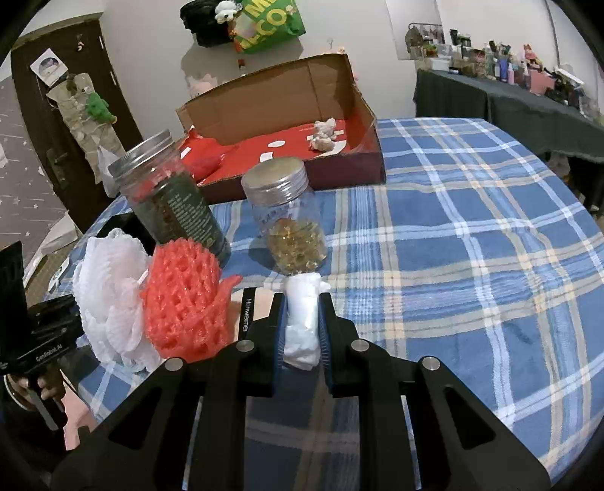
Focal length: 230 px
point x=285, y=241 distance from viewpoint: 15 centimetres
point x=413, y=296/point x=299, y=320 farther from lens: Point x=413, y=296
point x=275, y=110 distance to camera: 42 centimetres
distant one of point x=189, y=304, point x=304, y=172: Point x=304, y=172
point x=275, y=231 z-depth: 15 centimetres
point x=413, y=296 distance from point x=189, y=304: 13 centimetres
